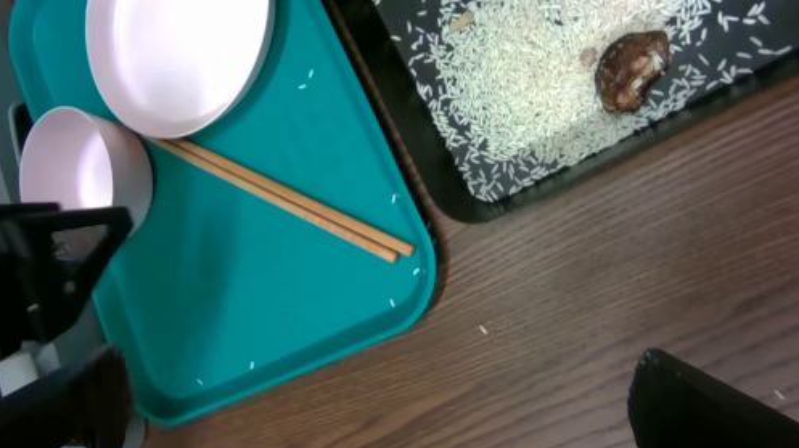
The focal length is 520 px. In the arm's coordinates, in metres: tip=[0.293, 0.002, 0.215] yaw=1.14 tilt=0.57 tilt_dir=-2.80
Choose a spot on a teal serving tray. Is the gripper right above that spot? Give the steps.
Teal serving tray: pixel (241, 297)
Going straight down, the gripper lands at: (541, 234)
Gap right in the picture ~ -0.215 m
Gap up in the picture ~ -0.060 m
Picture right, in the arm's axes = (cos(yaw), sin(yaw)) = (cos(1.14), sin(1.14)) = (0.418, 0.909)
Picture up, in the arm's axes = (-sin(yaw), cos(yaw)) = (-0.909, 0.418)
Move = gap right * picture right + gap up * picture up = -0.215 * (0.418, 0.909) + (-0.060) * (-0.909, 0.418) = (-0.035, -0.221) m
New position = tip + move = (0.293, 0.002) + (-0.035, -0.221) = (0.258, -0.219) m
Length of the move = sqrt((-0.035)**2 + (-0.221)**2) = 0.224 m
Lined up (within 0.02 m)? 0.224 >= 0.02, so no
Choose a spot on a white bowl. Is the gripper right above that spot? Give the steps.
White bowl: pixel (84, 171)
Going straight down, the gripper lands at: (541, 234)
Gap right in the picture ~ -0.373 m
Gap up in the picture ~ 0.034 m
Picture right, in the arm's axes = (cos(yaw), sin(yaw)) = (cos(1.14), sin(1.14)) = (0.418, 0.909)
Picture up, in the arm's axes = (-sin(yaw), cos(yaw)) = (-0.909, 0.418)
Move = gap right * picture right + gap up * picture up = -0.373 * (0.418, 0.909) + 0.034 * (-0.909, 0.418) = (-0.187, -0.325) m
New position = tip + move = (0.293, 0.002) + (-0.187, -0.325) = (0.106, -0.323) m
Length of the move = sqrt((-0.187)**2 + (-0.325)**2) = 0.375 m
Lined up (within 0.02 m)? 0.375 >= 0.02, so no
